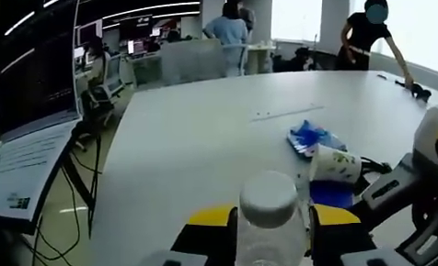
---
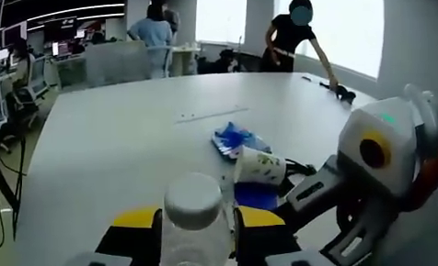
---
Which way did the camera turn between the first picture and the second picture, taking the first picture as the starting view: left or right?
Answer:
right
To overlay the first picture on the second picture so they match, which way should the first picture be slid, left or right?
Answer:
left
